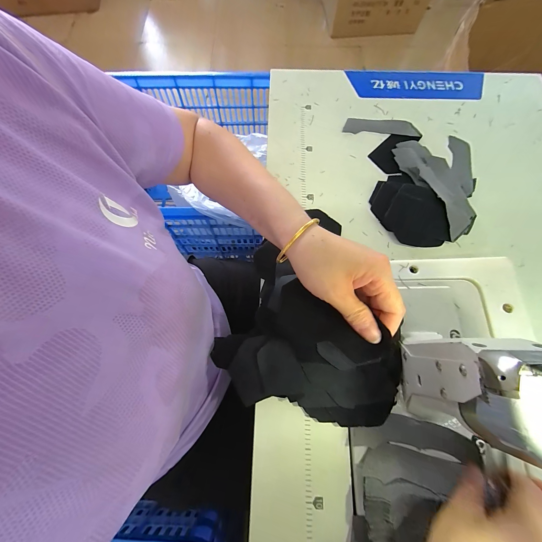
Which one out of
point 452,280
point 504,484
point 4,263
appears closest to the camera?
point 4,263

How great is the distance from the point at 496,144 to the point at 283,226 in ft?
1.577

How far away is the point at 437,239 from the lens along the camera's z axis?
371mm

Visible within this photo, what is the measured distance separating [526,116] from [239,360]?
0.665 metres

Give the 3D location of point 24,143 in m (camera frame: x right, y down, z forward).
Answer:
(-0.145, -0.075, 0.145)

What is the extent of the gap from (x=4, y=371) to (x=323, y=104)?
0.549 meters

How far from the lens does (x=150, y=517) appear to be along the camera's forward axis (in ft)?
1.521

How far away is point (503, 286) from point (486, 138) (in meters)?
0.290

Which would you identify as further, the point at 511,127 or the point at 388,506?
the point at 511,127

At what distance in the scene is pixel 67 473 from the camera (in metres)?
0.136

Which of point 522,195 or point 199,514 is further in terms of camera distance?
point 199,514

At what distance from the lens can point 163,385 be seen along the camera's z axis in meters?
0.185

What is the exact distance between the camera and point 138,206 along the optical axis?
222mm

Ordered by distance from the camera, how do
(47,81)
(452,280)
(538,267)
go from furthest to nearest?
1. (538,267)
2. (452,280)
3. (47,81)

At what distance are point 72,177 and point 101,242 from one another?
4.7 cm

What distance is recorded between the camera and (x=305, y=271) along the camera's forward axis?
0.215 meters

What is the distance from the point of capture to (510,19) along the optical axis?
2.911 feet

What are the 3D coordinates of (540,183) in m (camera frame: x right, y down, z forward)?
(0.451, -0.146, 0.415)

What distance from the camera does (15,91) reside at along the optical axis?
0.141m

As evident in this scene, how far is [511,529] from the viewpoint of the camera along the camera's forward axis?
0.169 meters

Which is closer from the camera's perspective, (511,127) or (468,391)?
(468,391)

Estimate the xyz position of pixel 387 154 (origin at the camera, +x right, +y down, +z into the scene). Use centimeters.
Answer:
(19.8, -19.8, 42.1)

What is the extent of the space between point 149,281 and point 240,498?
0.415 m
